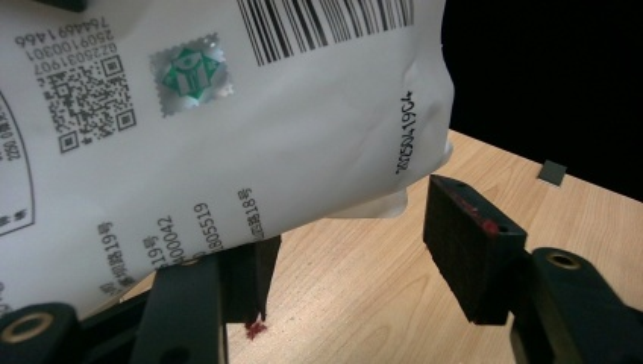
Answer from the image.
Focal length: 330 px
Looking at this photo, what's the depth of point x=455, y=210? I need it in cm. 8.0 cm
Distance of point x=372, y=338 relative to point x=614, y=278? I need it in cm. 18.6 cm
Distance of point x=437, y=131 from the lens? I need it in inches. 2.5 in
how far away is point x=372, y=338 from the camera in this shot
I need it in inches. 7.0 in
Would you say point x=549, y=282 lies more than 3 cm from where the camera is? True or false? True
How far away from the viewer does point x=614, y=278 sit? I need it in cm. 22.9 cm
